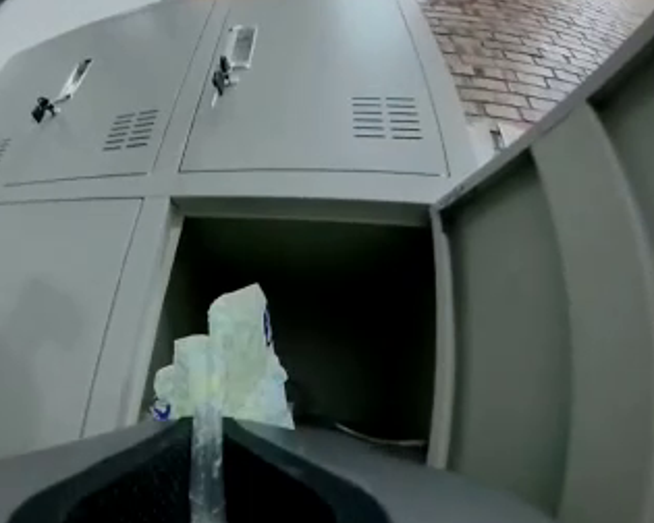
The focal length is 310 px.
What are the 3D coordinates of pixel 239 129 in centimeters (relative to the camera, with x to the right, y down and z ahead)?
(-8.6, -14.1, 31.0)

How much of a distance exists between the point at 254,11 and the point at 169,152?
11.72 inches

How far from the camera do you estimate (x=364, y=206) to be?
0.286 metres

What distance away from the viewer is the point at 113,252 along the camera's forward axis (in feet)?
0.825

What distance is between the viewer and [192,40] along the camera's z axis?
37.9cm

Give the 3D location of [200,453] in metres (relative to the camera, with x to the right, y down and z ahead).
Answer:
(-0.038, 0.065, 0.088)

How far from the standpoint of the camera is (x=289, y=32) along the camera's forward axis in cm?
37.8

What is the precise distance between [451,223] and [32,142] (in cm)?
54.3

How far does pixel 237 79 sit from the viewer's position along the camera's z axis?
0.339m

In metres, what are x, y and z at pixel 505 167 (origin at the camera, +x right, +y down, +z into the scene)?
(0.126, -0.063, 0.216)

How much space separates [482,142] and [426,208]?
0.738 metres

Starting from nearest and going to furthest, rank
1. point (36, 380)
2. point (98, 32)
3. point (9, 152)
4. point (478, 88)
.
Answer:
point (36, 380) < point (9, 152) < point (98, 32) < point (478, 88)

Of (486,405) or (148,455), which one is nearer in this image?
(148,455)

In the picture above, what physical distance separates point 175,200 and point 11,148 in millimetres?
346

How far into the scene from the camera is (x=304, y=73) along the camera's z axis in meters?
0.344

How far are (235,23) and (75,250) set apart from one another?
1.305 feet

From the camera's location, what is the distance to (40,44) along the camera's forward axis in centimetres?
43.0

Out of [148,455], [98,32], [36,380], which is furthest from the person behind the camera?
[98,32]

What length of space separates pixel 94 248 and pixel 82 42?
1.645 feet

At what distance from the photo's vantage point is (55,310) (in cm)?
22.4

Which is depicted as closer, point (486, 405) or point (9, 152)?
point (486, 405)

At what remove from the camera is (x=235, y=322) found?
0.380 ft

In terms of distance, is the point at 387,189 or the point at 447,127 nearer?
the point at 387,189
